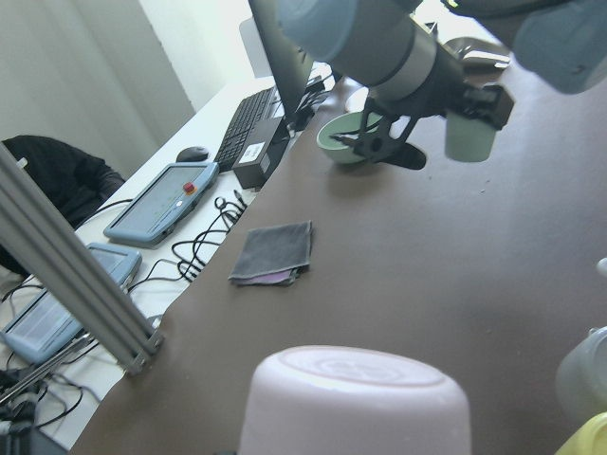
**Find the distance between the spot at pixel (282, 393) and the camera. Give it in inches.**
8.1 in

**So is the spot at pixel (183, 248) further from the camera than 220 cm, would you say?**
no

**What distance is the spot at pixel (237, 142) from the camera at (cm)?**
124.8 cm

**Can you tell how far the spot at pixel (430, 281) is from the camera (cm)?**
62.2 cm

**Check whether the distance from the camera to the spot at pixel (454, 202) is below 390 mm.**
no

